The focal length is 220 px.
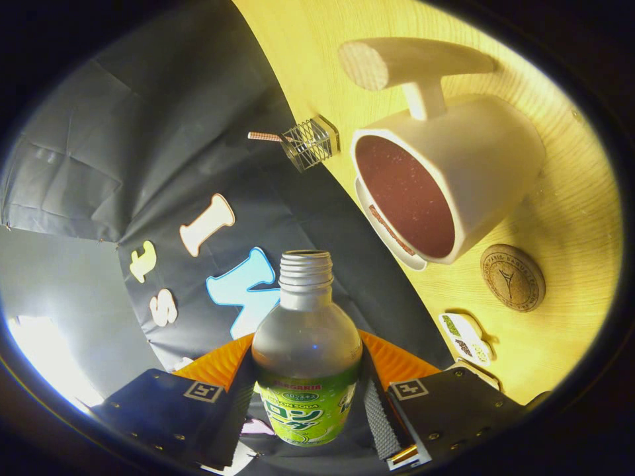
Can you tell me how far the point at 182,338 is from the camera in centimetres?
70.7

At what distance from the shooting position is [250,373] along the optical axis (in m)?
0.096

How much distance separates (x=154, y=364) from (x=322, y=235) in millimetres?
1240

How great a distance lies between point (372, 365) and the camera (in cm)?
8.9

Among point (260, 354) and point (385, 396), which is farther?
point (260, 354)

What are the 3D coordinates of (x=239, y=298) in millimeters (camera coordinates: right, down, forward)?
(-264, 233, 672)

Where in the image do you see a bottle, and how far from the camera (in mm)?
(307,357), 87 mm

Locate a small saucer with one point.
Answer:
[383,234]

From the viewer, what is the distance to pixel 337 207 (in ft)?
2.139

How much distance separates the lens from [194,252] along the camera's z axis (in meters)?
0.756

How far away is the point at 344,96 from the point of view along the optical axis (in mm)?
250

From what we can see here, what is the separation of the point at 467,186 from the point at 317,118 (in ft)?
1.285

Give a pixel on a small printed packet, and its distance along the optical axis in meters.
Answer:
[465, 338], 0.272 meters

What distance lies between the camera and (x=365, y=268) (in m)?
0.601

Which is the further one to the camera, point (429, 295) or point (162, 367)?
point (162, 367)

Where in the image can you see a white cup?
(460,178)

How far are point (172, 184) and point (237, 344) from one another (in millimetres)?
945

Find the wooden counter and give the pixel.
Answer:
(573, 198)

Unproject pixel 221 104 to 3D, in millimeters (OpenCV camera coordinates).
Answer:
(-330, -550, 574)

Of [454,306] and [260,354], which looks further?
[454,306]

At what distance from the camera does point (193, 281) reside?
734 mm

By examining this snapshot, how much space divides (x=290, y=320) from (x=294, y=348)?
0.052ft

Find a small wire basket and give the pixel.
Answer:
[311, 142]
